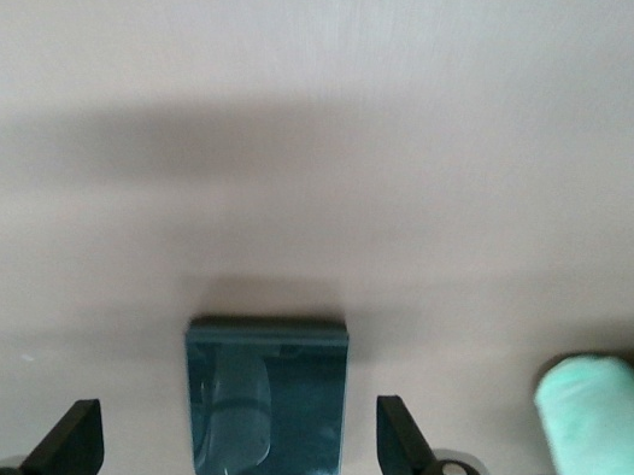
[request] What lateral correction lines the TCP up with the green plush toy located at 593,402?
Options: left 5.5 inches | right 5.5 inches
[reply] right 5.5 inches
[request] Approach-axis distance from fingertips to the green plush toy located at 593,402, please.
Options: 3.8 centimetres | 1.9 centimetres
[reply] 1.9 centimetres
